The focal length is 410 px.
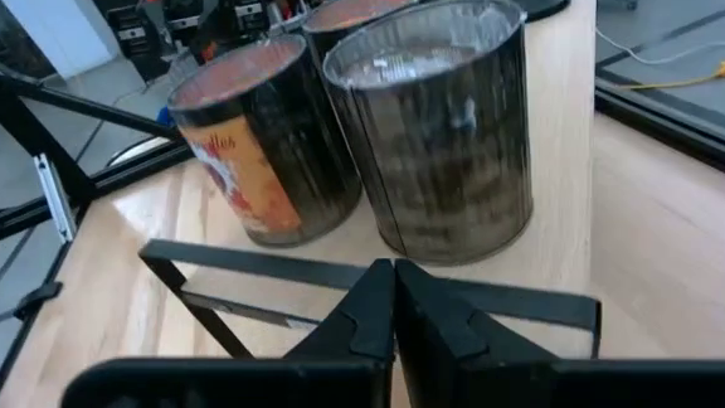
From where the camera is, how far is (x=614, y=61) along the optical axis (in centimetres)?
220.7

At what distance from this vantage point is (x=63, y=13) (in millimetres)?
4339

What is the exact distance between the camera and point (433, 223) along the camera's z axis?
17.1 centimetres

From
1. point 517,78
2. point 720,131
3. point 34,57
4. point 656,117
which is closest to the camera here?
point 517,78

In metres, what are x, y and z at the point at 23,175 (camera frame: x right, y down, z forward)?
(-2.996, -0.251, 3.454)

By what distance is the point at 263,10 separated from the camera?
49.4 cm

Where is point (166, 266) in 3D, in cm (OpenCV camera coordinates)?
(-10.5, 3.3, 21.3)

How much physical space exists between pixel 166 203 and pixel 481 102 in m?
0.60

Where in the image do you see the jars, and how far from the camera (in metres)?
[452,159], 0.148 metres

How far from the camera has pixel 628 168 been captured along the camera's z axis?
39.5 cm

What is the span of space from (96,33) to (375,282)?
572.5 cm

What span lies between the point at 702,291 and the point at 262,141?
31.3cm

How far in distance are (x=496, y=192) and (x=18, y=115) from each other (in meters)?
0.75

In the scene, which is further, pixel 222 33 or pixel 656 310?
pixel 222 33

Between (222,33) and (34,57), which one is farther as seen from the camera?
(34,57)

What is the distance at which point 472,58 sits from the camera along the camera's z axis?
0.13 meters

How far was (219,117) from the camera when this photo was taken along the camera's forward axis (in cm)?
17.4

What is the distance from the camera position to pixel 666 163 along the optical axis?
38.6cm
